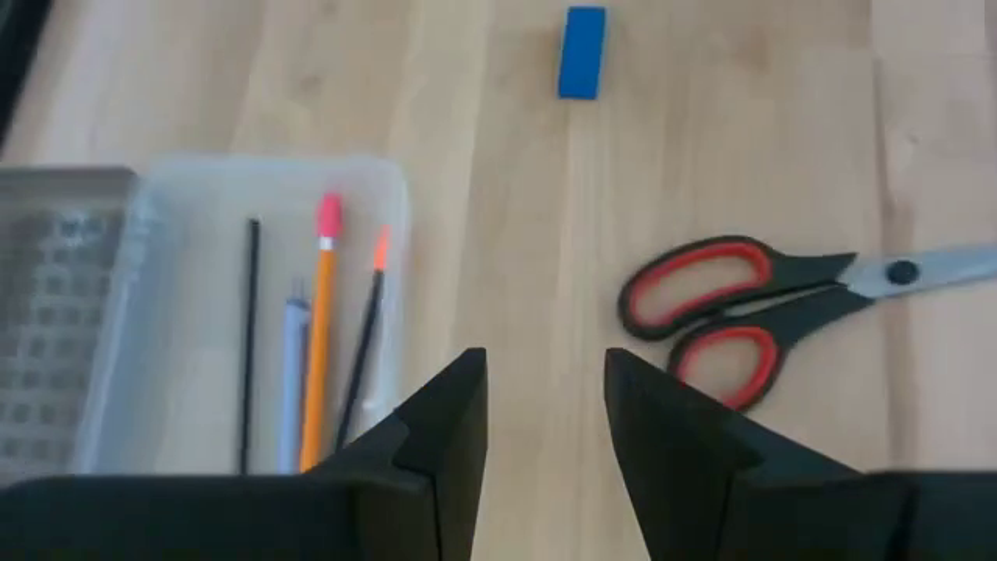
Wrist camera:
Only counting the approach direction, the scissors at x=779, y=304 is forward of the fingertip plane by 0.10m.
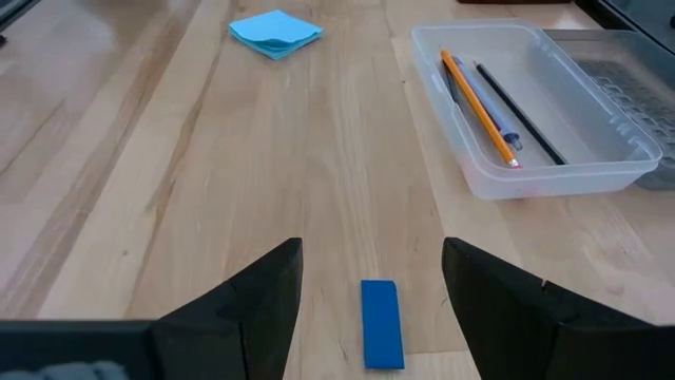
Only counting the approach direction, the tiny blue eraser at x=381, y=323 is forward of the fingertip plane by 0.05m.
